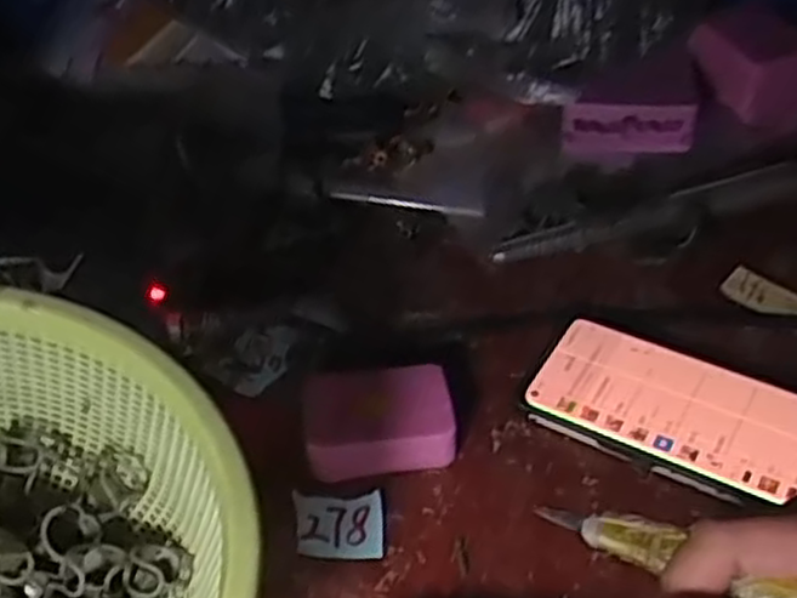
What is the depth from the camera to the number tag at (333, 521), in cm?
41.6
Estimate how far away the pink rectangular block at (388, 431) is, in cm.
43.7
